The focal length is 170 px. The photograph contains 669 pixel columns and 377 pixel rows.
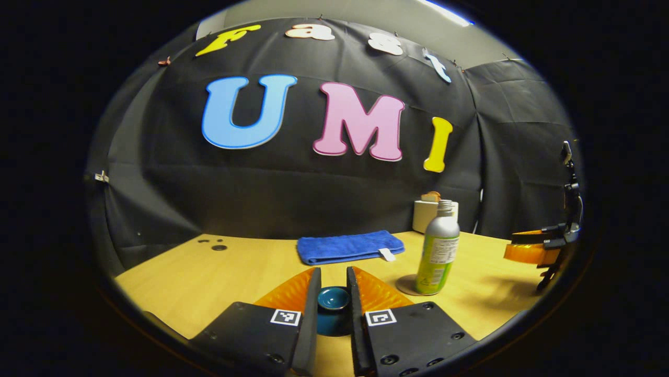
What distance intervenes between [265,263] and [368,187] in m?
0.47

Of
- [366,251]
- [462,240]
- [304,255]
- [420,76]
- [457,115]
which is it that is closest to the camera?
[304,255]

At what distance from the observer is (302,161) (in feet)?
1.79

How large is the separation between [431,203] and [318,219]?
48.5cm

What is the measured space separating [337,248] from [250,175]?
0.39 metres

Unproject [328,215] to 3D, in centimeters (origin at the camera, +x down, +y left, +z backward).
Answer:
(10.2, 2.0, -61.9)

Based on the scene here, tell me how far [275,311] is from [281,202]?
52.4cm

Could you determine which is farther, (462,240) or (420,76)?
(420,76)

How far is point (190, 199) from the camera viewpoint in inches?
17.69

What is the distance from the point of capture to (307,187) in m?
0.57

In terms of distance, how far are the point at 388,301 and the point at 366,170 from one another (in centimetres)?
57.8

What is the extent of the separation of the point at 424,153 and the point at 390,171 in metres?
0.22

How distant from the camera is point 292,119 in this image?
496 mm

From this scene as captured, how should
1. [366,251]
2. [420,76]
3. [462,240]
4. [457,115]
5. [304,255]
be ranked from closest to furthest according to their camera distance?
[304,255] → [366,251] → [462,240] → [420,76] → [457,115]

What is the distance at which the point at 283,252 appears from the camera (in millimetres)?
471

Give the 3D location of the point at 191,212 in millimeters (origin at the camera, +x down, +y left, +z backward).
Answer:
(88, 538, -462)

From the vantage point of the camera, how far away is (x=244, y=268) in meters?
0.33

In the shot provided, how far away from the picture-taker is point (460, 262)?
12.61 inches

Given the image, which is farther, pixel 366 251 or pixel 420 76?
pixel 420 76

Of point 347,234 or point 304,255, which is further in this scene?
point 347,234

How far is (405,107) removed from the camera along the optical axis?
0.59m

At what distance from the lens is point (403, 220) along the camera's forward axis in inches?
28.62

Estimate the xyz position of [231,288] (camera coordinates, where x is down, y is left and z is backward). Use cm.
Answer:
(21.0, 19.5, -22.2)
